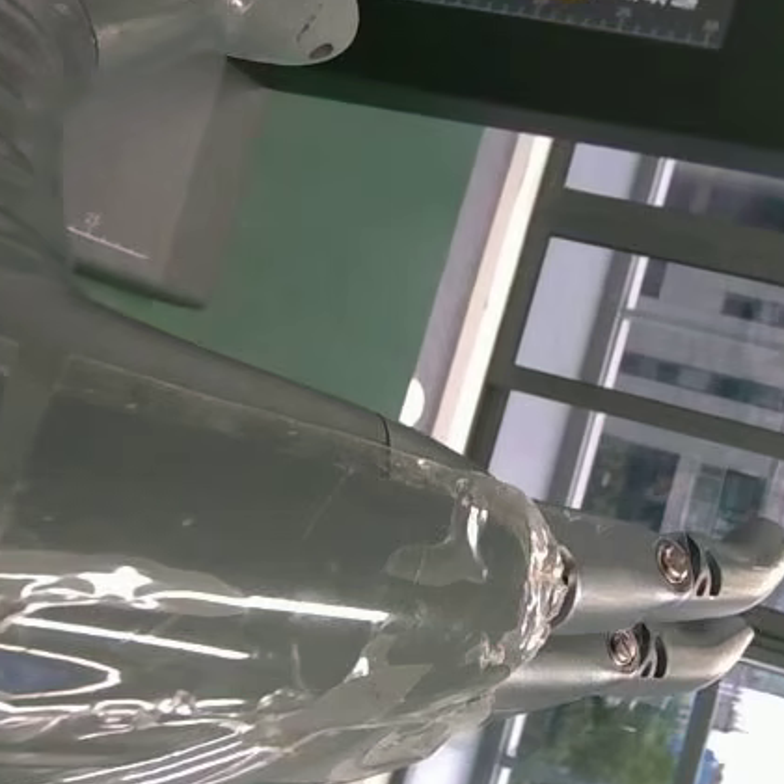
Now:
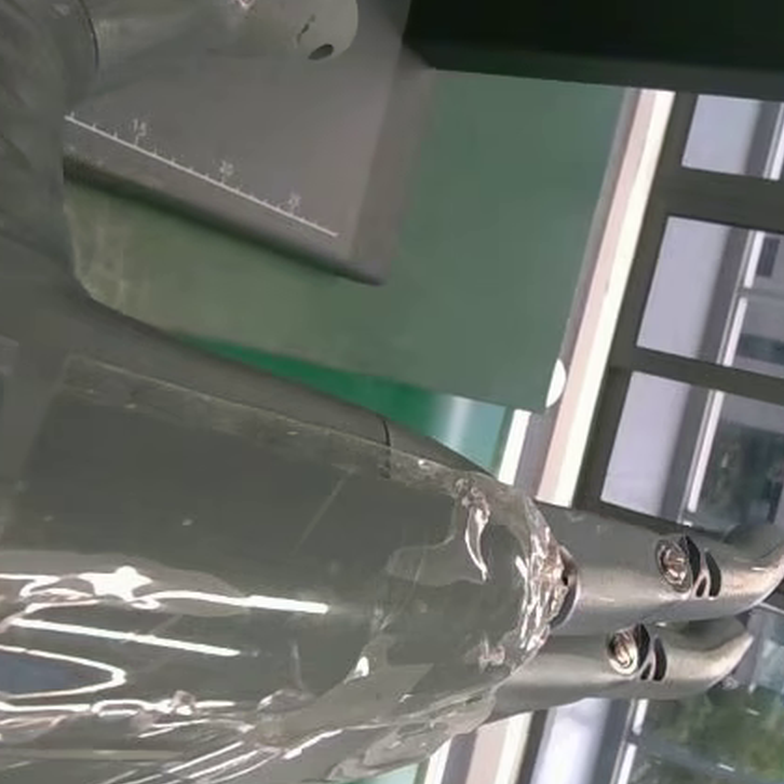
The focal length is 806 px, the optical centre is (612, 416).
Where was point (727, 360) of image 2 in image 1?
[608, 380]
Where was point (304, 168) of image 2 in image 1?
[108, 187]
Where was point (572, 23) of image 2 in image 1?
[406, 54]
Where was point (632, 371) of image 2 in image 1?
[509, 390]
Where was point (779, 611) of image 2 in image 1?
hidden
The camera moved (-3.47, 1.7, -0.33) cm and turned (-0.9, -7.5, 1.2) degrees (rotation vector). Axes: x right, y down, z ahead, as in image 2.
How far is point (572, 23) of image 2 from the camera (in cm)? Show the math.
In image 1: (406, 54)
Lens distortion: small
With the camera's turn undone = (406, 54) rotated by (0.9, 7.5, -1.2) degrees = (507, 51)
Shift in x = 507 - 572 = -65 px
Pixels from centre = 507 - 612 = -105 px
Depth = (focal length * move right - pixels from centre * move ahead) / shift = (806 * (-3.47) - (-105) * (-0.33)) / (-65) = (-2796.82 - 34.65) / (-65) = -2831.47 / (-65) = 43.6 cm
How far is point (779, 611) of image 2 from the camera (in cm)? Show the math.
In image 1: hidden, so can't triangulate
Estimated depth: about 237.1 cm
